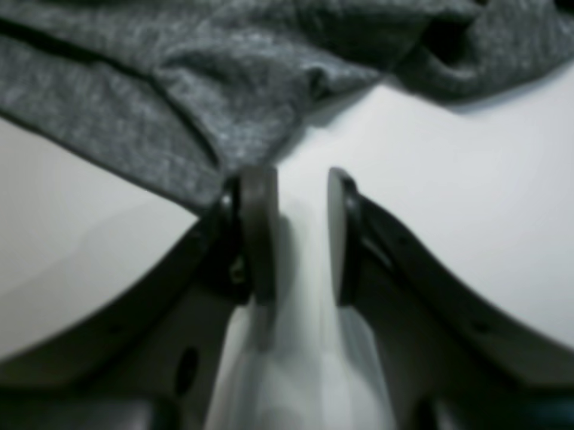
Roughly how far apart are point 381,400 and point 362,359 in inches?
0.59

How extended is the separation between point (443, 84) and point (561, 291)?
0.298 ft

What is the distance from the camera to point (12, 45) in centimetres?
14.2

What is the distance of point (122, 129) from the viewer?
0.440 ft

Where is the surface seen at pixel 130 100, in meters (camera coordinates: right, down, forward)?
(-0.063, -0.047, 0.136)

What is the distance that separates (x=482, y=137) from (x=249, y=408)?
134 millimetres

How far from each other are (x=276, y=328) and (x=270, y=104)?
0.085 m

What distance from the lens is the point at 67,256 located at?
0.414 feet

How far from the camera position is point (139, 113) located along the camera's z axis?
0.444ft

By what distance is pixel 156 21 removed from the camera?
13.7cm

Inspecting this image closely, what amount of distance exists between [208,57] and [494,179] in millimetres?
122

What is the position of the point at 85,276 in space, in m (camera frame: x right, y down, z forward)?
(-0.074, 0.023, 0.124)

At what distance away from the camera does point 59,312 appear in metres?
0.122

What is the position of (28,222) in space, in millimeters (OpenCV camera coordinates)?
(-98, 3, 129)

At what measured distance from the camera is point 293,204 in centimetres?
12.5

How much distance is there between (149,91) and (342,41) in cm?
8.2

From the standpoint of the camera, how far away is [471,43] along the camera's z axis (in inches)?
5.15

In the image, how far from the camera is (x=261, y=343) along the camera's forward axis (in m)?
0.115
